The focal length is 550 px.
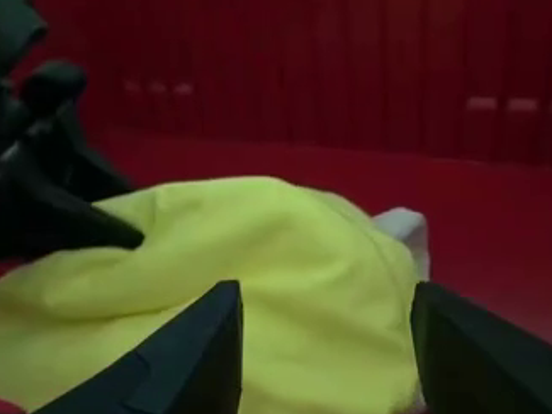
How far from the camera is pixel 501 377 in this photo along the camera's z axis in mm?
71

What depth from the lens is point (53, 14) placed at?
45.3 centimetres

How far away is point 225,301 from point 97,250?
0.179 metres

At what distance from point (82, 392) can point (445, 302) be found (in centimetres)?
6.0

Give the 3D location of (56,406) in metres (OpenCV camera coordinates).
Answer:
(-0.025, 0.022, 0.062)

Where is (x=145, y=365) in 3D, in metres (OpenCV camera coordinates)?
(-0.017, 0.020, 0.071)

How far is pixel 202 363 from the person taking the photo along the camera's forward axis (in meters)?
0.073

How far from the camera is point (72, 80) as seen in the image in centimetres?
32.7

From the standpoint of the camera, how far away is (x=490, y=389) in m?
0.075

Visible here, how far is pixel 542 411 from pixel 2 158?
0.264m

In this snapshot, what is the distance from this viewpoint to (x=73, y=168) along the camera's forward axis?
1.017 feet

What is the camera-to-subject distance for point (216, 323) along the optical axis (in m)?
0.085

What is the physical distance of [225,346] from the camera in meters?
0.087

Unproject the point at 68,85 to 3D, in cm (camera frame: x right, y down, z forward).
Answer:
(-12.2, -7.2, 32.4)

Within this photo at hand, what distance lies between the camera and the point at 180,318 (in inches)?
3.44
